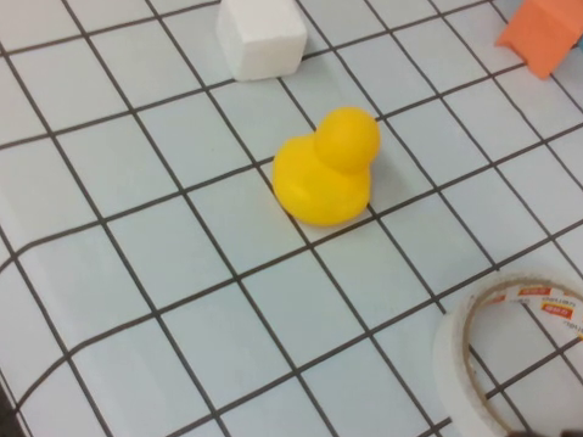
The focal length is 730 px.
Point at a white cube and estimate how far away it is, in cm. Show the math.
Pixel: (261, 32)
Endpoints: (218, 36), (307, 32)
Apparent span = sqrt((307 - 218)^2 + (36 - 32)^2) = 89 px
Real span ≈ 4.6 cm
Depth = focal length * real span / apparent span = 730 * 4.6 / 89 = 37.7 cm
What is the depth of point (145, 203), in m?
0.328
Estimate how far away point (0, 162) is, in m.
0.324
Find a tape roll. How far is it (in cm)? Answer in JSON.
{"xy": [543, 359], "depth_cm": 33.6}
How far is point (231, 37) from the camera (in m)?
0.368
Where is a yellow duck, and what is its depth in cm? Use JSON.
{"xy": [326, 168], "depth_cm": 32.9}
